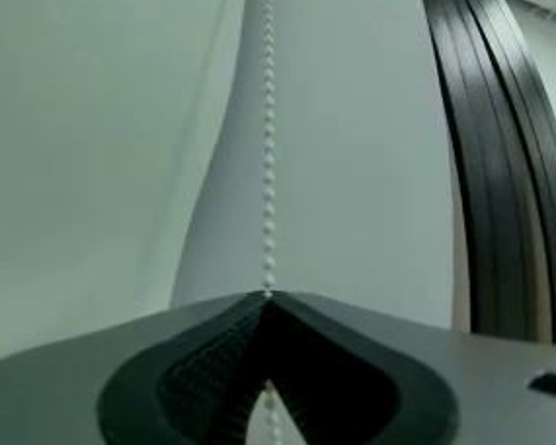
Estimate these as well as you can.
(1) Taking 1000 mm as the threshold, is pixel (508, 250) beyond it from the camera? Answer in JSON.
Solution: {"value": false}
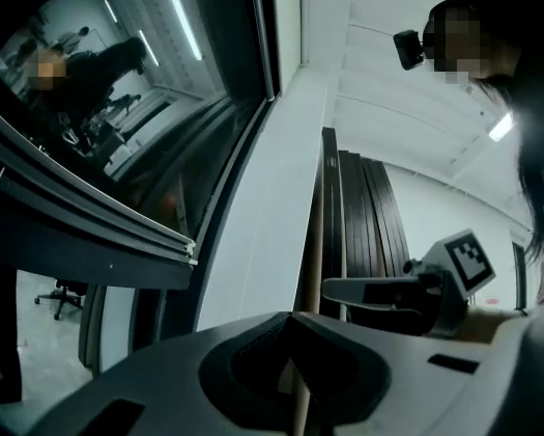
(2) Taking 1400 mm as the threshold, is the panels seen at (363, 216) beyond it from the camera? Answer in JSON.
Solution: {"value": false}
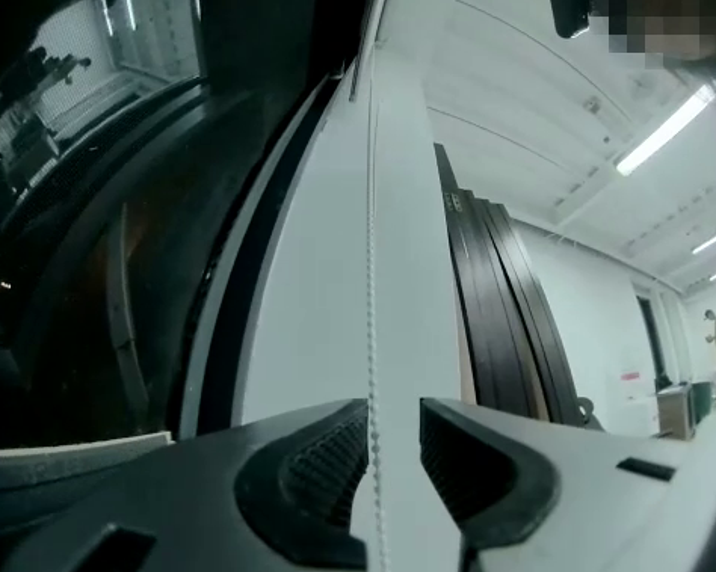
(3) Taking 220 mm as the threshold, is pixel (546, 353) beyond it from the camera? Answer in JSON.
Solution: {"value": true}
